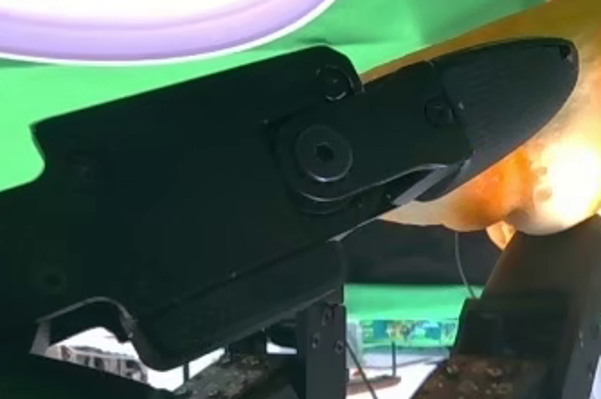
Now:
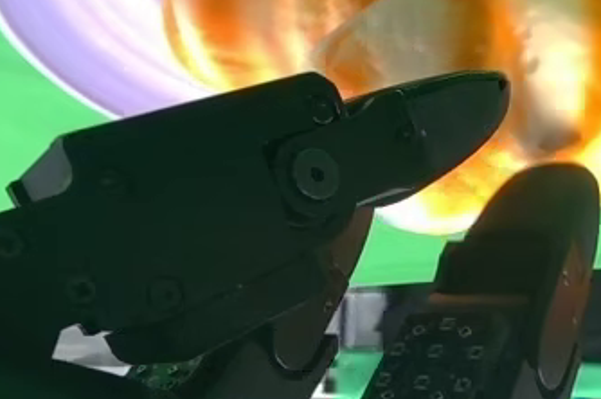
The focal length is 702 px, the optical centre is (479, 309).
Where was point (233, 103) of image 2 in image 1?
on the gripper
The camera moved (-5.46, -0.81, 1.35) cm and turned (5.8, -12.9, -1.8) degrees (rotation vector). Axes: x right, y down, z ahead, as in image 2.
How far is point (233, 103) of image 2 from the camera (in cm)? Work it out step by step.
Match in image 1: it moves with the camera, so can't triangulate
Depth: about 10.3 cm
